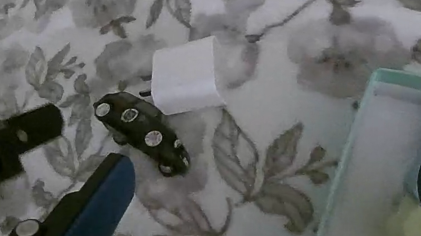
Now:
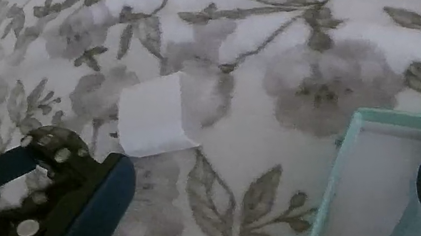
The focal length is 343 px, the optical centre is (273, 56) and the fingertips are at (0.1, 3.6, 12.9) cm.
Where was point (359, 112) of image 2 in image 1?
[376, 72]
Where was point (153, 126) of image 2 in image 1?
[184, 85]
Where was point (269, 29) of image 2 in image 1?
[294, 5]
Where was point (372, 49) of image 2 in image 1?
[385, 26]
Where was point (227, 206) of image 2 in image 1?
[251, 160]
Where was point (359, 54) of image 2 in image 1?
[374, 30]
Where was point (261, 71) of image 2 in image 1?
[285, 41]
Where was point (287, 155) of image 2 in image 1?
[308, 114]
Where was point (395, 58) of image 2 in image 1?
[404, 35]
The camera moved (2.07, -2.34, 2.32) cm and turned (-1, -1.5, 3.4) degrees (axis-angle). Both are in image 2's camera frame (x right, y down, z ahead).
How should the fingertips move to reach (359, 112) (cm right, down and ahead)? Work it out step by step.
Match in image 1: (376, 72)
Lens distortion: small
With the camera's turn undone = (376, 72) rotated by (1, 1.5, -3.4) degrees = (386, 60)
Shift in y = 60 - 112 = -52 px
Pixels from centre = 60 - 56 = 4 px
Depth = (focal length · move down - pixels from centre · move ahead) / shift = (343 · (-2.34) - 4 · 2.32) / (-52) = (-802.62 - 9.28) / (-52) = -811.9 / (-52) = 15.6 cm
Right of the camera ≈ 4.0 cm
Down from the camera ≈ 2.7 cm
Offset = (right, down, depth) - fingertips = (4.0, 2.7, 15.6) - (0.1, 3.6, 12.9) = (3.9, -0.9, 2.7) cm
Is that point where the fingertips would close? no
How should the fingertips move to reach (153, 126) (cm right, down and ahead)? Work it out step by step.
Match in image 1: (184, 85)
Lens distortion: too large to triangulate
Estimated depth ≈ 17.2 cm
Right of the camera ≈ -6.4 cm
Down from the camera ≈ 3.7 cm
Offset = (right, down, depth) - fingertips = (-6.4, 3.7, 17.2) - (0.1, 3.6, 12.9) = (-6.5, 0.1, 4.3) cm
Is that point where the fingertips would close? no
